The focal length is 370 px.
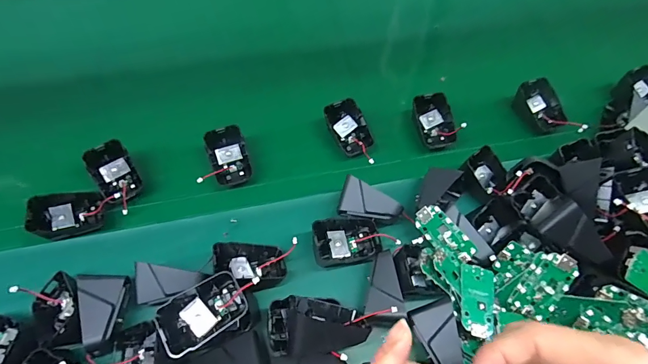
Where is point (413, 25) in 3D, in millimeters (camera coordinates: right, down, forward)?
(212, -370, 882)

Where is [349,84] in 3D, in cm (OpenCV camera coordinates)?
(6.5, -24.5, 94.1)

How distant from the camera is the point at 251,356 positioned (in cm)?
31.1

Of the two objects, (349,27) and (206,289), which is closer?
(206,289)

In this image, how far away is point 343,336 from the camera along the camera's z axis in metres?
0.303

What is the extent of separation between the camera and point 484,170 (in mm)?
430

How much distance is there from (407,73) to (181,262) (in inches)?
29.45

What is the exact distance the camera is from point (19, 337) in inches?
12.59

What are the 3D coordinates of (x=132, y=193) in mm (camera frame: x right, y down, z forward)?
(-217, 13, 423)

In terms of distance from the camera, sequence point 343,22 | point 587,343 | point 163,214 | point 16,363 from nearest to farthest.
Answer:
1. point 587,343
2. point 16,363
3. point 163,214
4. point 343,22

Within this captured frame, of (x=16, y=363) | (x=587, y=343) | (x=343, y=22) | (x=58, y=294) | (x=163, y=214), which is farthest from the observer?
(x=343, y=22)

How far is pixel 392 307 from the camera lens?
0.323 meters

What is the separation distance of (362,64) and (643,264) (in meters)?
0.729

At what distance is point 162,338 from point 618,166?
1.449 ft

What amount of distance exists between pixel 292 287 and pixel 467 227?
184 mm

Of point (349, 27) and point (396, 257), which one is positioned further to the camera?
point (349, 27)

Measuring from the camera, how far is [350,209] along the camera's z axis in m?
0.387

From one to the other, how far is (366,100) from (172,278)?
74.0cm

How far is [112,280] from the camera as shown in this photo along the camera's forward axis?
346mm

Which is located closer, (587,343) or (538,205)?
(587,343)

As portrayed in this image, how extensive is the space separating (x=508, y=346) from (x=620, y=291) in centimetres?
22.7

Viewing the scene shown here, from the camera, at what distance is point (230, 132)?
44.1 centimetres

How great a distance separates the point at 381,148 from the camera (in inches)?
39.87
